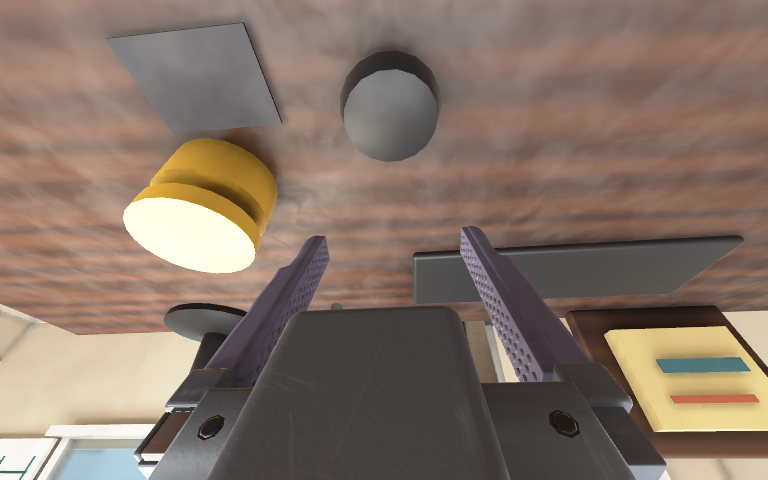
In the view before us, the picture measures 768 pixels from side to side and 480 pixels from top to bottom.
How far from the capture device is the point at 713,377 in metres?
0.410

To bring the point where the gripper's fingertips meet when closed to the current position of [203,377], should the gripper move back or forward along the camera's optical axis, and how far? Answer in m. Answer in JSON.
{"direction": "back", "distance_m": 0.094}

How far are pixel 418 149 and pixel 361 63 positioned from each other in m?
0.073

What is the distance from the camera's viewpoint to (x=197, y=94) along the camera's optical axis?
8.62 inches

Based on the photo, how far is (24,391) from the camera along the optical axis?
1.860 metres

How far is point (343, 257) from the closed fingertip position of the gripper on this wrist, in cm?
23.5

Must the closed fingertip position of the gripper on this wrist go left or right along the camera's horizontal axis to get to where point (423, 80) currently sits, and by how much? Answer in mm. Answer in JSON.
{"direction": "right", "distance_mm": 21}

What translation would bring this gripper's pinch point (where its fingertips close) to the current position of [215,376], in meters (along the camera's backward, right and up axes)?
(0.094, -0.051, -0.035)

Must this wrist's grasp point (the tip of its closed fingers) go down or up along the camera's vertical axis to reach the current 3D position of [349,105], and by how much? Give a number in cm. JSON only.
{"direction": "up", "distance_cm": 9.8}

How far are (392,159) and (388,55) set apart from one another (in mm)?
72

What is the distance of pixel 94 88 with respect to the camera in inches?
8.68

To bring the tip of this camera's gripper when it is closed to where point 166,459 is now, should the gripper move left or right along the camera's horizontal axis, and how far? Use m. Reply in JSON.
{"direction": "left", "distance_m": 0.045}

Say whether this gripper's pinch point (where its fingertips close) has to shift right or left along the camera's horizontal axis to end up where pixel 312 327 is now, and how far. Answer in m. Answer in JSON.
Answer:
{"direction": "left", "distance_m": 0.018}

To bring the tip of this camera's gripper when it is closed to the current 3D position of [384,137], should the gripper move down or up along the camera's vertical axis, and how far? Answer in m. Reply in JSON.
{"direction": "up", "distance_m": 0.080}

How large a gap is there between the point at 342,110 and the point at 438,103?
71mm

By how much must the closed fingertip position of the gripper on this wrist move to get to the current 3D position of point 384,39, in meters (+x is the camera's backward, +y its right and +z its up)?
(-0.026, -0.005, 0.144)

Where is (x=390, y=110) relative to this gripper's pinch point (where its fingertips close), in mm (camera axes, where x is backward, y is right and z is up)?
(-25, -1, 93)

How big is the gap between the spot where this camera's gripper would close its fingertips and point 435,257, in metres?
0.216

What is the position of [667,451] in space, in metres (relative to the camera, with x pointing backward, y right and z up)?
(-0.379, 0.391, -0.291)

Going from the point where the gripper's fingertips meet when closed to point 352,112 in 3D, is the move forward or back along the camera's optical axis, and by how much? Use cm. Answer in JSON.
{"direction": "forward", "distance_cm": 2.9}
